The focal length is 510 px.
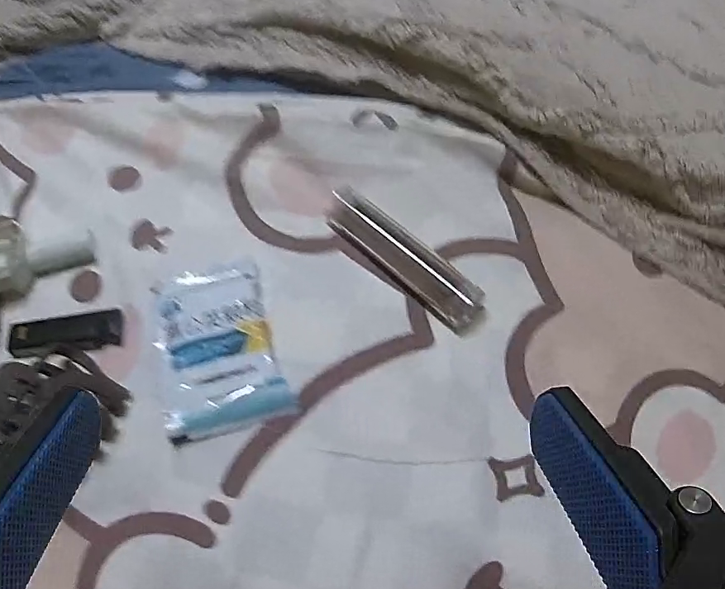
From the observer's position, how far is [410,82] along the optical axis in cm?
33.4

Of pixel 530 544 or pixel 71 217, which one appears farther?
pixel 71 217

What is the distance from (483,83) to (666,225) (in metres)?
0.16

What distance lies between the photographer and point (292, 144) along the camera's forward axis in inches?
12.80

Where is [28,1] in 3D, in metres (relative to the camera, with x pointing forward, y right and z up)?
(0.388, -0.351, 0.306)

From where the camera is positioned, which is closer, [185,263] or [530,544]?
[530,544]

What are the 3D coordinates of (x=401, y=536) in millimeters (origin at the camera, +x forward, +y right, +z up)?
(223, 20, -115)

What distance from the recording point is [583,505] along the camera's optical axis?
8.7 centimetres

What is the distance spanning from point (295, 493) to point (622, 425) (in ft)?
0.58

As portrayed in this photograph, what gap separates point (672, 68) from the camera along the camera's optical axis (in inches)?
11.22

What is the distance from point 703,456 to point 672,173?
172 millimetres

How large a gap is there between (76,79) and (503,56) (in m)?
0.36

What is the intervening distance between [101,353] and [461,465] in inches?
8.08

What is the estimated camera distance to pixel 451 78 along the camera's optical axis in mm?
320

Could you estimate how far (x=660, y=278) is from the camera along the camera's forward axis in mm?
301

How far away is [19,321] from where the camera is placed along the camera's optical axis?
269 millimetres

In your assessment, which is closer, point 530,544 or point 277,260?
point 530,544

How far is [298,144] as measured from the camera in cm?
32.4

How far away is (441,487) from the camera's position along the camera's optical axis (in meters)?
0.24

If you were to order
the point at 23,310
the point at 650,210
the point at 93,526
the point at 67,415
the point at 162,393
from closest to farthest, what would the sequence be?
the point at 67,415
the point at 93,526
the point at 162,393
the point at 23,310
the point at 650,210

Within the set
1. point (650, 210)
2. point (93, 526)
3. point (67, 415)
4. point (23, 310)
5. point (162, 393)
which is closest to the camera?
point (67, 415)

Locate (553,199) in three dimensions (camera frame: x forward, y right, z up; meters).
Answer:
(0.329, 0.132, 0.062)

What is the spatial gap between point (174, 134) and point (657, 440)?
36.8 centimetres
